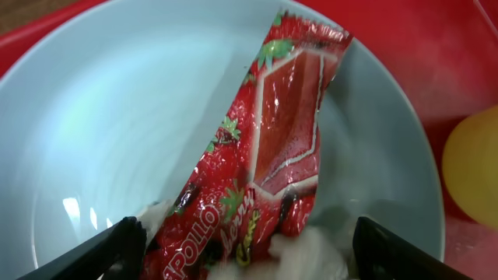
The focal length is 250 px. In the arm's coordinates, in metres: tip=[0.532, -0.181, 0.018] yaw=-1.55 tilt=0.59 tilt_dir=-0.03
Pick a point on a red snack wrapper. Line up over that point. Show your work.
Red snack wrapper: at (244, 201)
Spot straight below the gripper: (246, 230)
Error right in the image: about -0.001 m
Error up in the image: about 0.012 m
Image right, in the arm's axes = (cos(yaw), sin(yaw)) = (cos(-1.55), sin(-1.55)) = (0.021, -1.000)
Image up, in the arm's axes = (-sin(yaw), cos(yaw)) = (1.000, 0.021)
Move = error right * image right + error up * image up = -0.001 * (0.021, -1.000) + 0.012 * (1.000, 0.021) = (0.012, 0.001) m
Goal = tip + move = (0.532, -0.181) + (0.012, 0.001) = (0.544, -0.180) m
Distance to move = sqrt(0.012^2 + 0.001^2) = 0.012 m
Lined up before moving (within 0.02 m)? 0.012 < 0.02, so yes
